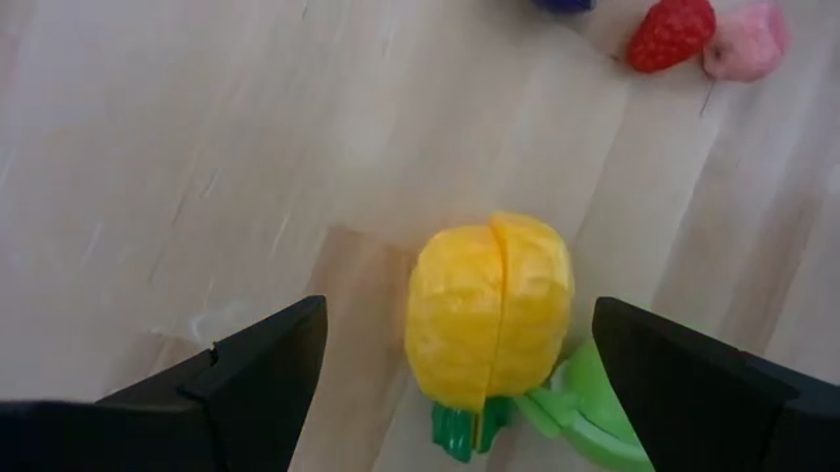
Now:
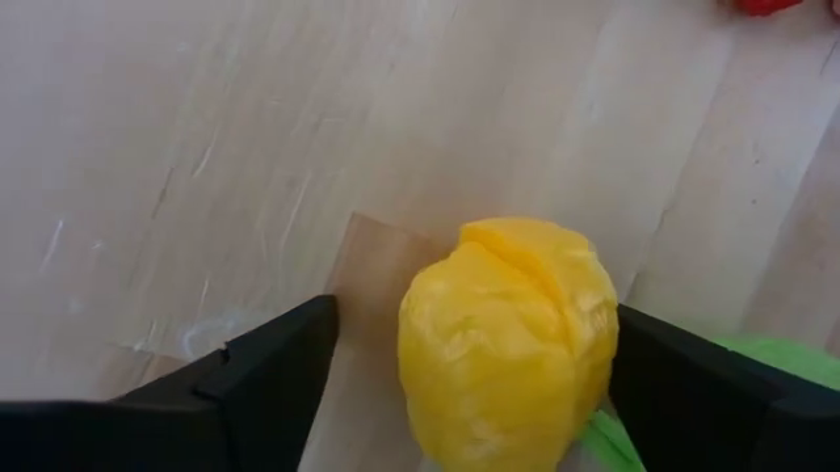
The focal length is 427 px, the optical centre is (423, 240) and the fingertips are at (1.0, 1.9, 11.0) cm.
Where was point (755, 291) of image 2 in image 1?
[663, 276]
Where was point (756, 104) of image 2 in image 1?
[651, 138]
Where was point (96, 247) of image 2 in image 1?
[123, 250]
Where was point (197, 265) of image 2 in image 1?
[205, 266]
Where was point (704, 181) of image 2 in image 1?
[616, 189]
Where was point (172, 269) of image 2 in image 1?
[185, 269]
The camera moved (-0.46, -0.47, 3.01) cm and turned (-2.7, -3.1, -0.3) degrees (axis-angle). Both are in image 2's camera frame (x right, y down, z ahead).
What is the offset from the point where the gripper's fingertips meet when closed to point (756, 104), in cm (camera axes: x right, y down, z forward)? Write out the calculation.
Match in image 1: (651, 138)
Lens distortion: small
Without the rotation = (651, 138) rotated by (2.7, 3.1, 0.3) degrees = (685, 114)
Parallax in x = 685 − 756 = -71 px
Pixels from centre = 685 − 423 = 262 px
Depth = (focal length × move right − pixels from centre × move ahead) ÷ parallax = (427 × (-0.46) − 262 × 3.01) ÷ (-71) = (-196.42 − 788.62) ÷ (-71) = -985.04 ÷ (-71) = 13.9 cm
Right of the camera ≈ 11.0 cm
Down from the camera ≈ -4.5 cm
Offset = (right, down, depth) − fingertips = (11.0, -4.5, 13.9) − (1.0, 1.9, 11.0) = (10.0, -6.4, 2.9) cm
Would the fingertips close on that exact spot? no
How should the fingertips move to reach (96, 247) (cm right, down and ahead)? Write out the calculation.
Match in image 1: (123, 250)
Lens distortion: small
Without the rotation = (123, 250) rotated by (2.7, 3.1, 0.3) degrees = (156, 228)
Parallax in x = 156 − 96 = 60 px
Pixels from centre = 156 − 423 = -267 px
Depth = (focal length × move right − pixels from centre × move ahead) ÷ parallax = (427 × (-0.46) − (-267) × 3.01) ÷ 60 = (-196.42 − (-803.67)) ÷ 60 = 607.25 ÷ 60 = 10.1 cm
Right of the camera ≈ -7.9 cm
Down from the camera ≈ 0.2 cm
Offset = (right, down, depth) − fingertips = (-7.9, 0.2, 10.1) − (1.0, 1.9, 11.0) = (-8.9, -1.7, -0.9) cm
Would the fingertips close on that exact spot? no
